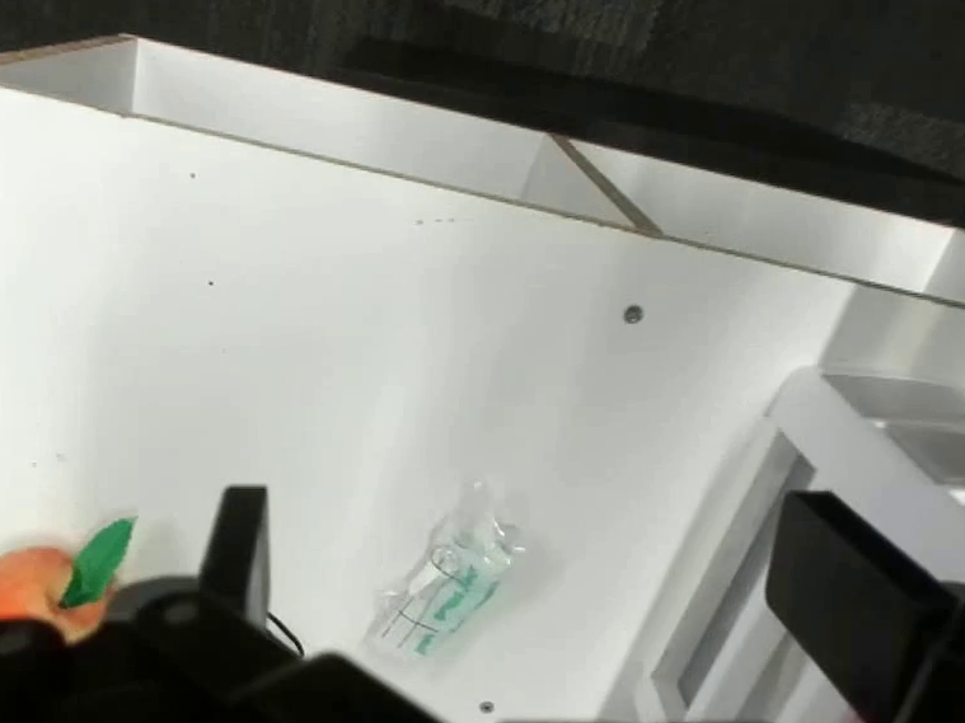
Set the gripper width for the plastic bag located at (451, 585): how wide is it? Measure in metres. 0.038 m
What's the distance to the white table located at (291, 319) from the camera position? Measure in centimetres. 39.4 cm
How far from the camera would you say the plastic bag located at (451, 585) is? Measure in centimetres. 44.7 cm
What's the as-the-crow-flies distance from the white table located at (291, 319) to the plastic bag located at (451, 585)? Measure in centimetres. 15.0 cm
